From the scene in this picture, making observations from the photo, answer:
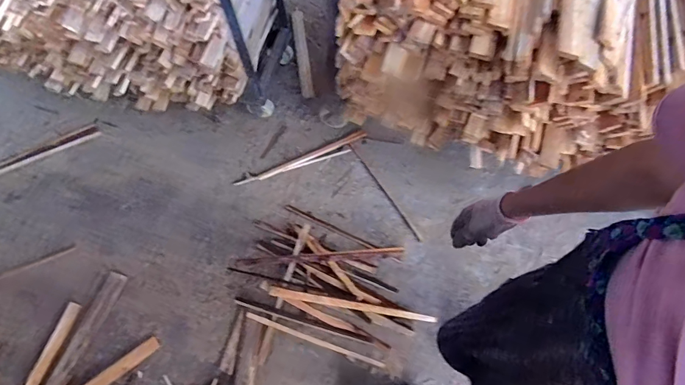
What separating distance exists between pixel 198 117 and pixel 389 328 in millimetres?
1141

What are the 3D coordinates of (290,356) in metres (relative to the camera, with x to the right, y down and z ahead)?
(-0.177, 0.557, 1.311)

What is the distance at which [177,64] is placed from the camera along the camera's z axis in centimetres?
125.5

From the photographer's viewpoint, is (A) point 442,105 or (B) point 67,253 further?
(B) point 67,253

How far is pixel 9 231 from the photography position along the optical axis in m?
1.51

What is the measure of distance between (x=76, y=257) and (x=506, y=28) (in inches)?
63.61

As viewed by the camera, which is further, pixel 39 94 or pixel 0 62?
pixel 39 94

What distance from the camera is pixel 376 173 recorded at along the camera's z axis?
1.56 meters

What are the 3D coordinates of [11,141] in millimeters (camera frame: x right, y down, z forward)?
(-1397, -217, 1632)

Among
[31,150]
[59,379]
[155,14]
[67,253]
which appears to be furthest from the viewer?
[31,150]

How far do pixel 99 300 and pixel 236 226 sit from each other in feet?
1.81

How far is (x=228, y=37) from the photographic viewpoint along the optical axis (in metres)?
1.21

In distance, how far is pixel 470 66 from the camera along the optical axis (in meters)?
1.00

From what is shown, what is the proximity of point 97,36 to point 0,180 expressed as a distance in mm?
881

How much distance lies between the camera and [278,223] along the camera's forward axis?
1496mm

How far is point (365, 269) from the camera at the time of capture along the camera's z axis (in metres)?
1.43

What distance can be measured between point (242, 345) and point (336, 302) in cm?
34.6

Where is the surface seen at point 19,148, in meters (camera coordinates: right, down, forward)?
(-1.357, -0.186, 1.627)

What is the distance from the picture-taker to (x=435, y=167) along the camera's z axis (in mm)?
1557

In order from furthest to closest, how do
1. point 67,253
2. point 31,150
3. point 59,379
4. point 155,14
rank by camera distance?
point 31,150 > point 67,253 > point 59,379 > point 155,14

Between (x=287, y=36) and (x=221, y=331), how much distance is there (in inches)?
48.29

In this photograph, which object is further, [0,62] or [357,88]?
[0,62]

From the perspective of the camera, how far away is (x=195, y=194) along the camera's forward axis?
1.56 m
